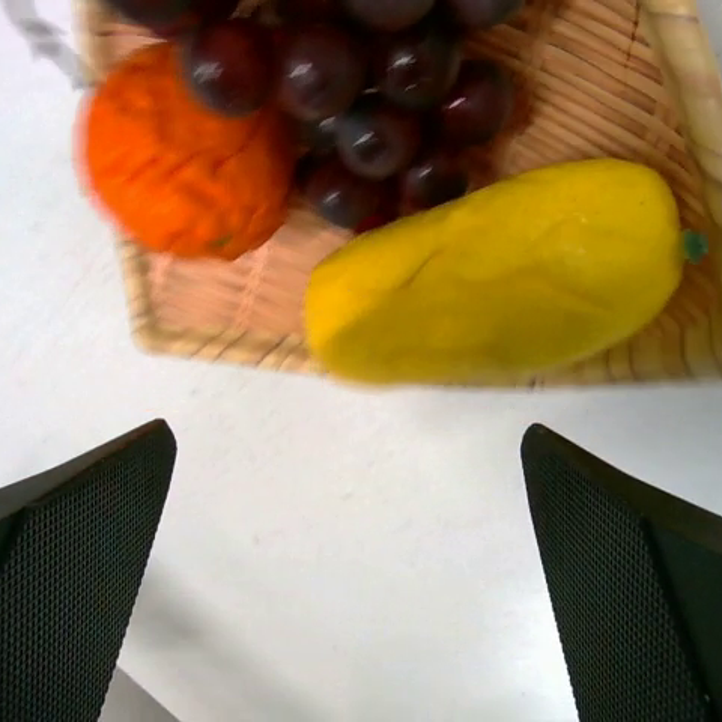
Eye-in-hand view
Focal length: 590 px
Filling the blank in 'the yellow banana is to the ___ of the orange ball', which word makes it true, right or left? right
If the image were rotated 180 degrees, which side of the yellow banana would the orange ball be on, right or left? right
